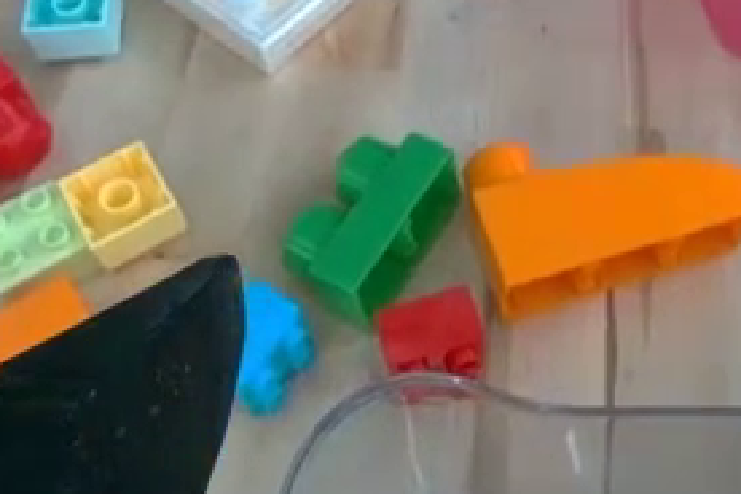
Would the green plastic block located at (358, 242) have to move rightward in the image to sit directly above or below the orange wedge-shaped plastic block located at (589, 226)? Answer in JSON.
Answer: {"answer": "yes"}
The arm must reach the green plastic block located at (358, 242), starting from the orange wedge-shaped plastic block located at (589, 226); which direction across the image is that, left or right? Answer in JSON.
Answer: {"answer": "left"}
